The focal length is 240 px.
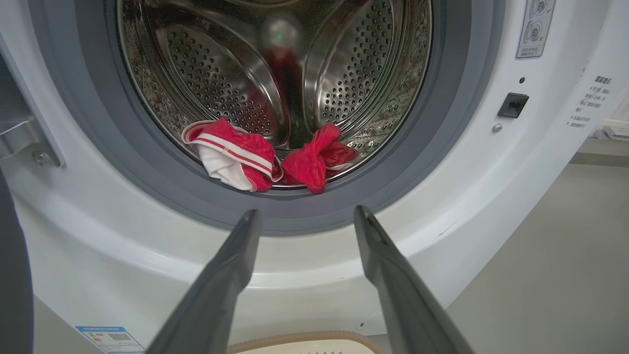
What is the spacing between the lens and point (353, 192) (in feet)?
0.865

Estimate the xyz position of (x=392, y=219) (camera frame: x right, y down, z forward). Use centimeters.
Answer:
(8.8, 5.4, 27.1)

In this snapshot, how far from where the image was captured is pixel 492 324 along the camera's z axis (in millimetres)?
482

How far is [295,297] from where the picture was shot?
1.005 ft

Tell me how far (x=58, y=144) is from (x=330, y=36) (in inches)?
15.28

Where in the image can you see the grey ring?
(304, 214)

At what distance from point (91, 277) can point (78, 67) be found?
208 mm

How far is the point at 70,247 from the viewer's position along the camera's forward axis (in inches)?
7.95

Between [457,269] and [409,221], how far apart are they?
124 mm

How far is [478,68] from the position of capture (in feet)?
0.580

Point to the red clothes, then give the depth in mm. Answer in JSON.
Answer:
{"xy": [241, 158], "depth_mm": 258}

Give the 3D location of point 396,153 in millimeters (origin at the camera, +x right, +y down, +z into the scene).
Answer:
(86, -20, 250)

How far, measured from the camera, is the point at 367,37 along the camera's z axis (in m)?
0.423

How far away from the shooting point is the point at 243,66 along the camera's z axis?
0.423 meters

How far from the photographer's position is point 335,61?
0.438 meters

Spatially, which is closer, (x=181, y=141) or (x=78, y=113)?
(x=78, y=113)

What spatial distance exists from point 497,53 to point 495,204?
0.507 feet

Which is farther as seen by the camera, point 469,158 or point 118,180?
point 469,158

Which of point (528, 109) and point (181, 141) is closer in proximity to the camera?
point (528, 109)
